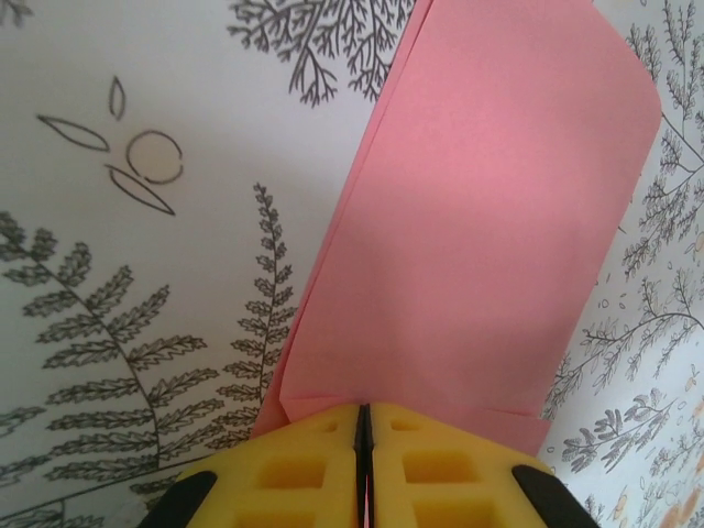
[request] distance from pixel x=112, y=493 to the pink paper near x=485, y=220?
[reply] Approx. 8.9 centimetres
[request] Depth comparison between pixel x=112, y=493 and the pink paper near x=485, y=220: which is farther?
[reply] The pink paper near x=485, y=220
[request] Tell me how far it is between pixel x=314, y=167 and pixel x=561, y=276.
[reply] Approx. 8.5 centimetres
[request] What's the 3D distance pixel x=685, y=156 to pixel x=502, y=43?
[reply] Approx. 11.5 centimetres
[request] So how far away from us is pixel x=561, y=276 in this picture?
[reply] Approx. 12.3 centimetres
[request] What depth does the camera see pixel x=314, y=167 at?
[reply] Approx. 7.4 centimetres
